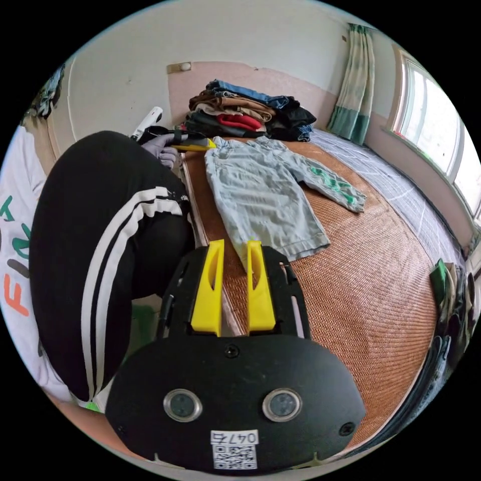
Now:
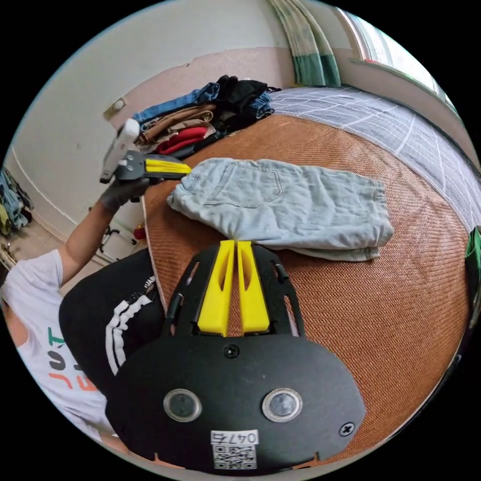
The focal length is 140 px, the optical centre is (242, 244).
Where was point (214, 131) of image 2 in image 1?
[265, 130]
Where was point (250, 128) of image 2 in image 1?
[291, 143]
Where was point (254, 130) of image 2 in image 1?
[294, 145]
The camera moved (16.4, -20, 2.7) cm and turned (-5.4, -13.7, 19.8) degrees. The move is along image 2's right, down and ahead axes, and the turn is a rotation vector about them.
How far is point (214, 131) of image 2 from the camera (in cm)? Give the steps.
In image 1: (265, 130)
Lens distortion: too large to triangulate
Depth ≈ 53.2 cm
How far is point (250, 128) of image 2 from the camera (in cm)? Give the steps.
In image 1: (291, 143)
Lens distortion: too large to triangulate
Depth ≈ 52.9 cm
